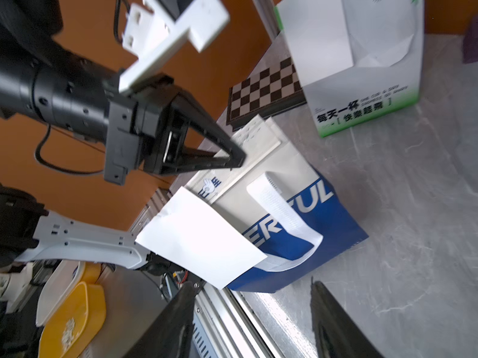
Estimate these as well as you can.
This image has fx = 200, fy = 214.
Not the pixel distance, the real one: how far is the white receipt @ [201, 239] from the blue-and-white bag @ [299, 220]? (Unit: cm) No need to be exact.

About 12 centimetres

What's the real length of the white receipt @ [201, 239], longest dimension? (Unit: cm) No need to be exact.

About 13 centimetres

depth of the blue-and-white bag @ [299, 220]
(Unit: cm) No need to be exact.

About 24 centimetres

